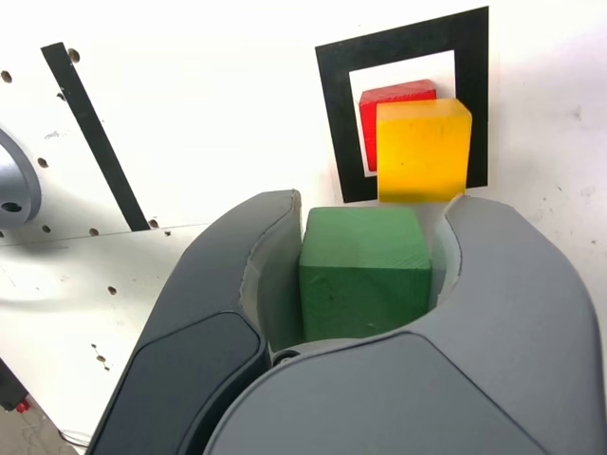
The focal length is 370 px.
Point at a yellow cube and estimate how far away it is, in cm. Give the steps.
Location: (422, 135)
Edge pixels: (377, 150), (469, 150)
Span in pixels = 469 - 377 = 92 px
Physical span ≈ 3.9 cm
Depth = focal length · physical span / span in pixels = 370 · 3.9 / 92 = 15.7 cm
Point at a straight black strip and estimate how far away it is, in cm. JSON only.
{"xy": [55, 54], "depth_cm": 25.8}
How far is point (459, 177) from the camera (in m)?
0.164
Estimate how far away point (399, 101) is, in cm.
19.0
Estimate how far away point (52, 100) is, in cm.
27.5
